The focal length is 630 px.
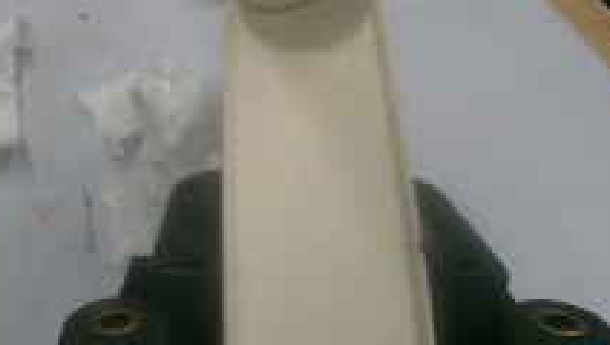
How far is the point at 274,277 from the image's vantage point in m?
0.077

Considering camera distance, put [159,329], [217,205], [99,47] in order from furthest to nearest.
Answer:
[99,47]
[217,205]
[159,329]

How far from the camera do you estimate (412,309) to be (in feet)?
0.250

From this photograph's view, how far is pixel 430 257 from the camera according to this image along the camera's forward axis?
84 mm

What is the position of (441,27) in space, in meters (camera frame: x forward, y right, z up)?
(0.324, 0.067, 0.072)

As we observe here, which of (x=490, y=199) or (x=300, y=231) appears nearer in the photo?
(x=300, y=231)

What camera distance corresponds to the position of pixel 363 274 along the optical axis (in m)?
0.078

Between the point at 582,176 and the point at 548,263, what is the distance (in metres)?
0.061

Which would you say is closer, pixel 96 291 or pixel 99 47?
pixel 96 291

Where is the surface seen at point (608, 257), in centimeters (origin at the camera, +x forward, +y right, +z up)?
(24.7, 11.5, -3.3)

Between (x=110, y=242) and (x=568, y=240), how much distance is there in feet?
0.560

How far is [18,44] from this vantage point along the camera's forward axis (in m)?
0.214

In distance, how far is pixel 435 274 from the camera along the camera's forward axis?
0.081 meters

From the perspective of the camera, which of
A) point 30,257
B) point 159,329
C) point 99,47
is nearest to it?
point 159,329

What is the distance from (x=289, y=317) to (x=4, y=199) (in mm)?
129

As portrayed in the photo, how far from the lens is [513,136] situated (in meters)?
0.281

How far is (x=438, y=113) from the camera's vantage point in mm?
273

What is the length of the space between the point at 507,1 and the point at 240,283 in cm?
33.6

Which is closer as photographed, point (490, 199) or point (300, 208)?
point (300, 208)

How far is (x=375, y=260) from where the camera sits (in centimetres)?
7.9

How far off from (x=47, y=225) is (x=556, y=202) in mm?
194

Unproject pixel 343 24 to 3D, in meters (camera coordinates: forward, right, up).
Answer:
(0.101, 0.006, 0.023)
